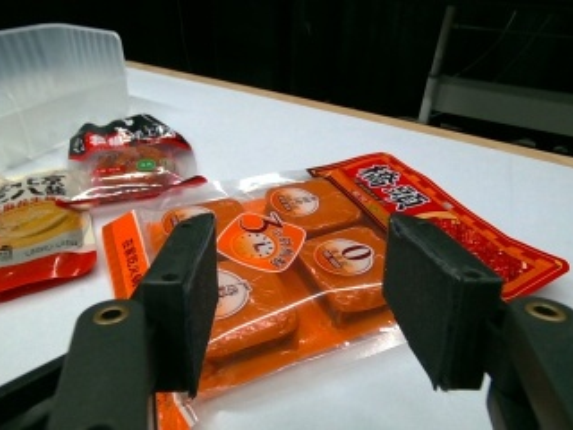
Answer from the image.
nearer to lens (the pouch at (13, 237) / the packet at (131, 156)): the pouch
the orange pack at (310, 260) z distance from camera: 23.5 cm
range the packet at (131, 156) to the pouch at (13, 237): 11.5 cm
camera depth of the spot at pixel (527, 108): 155.8 cm
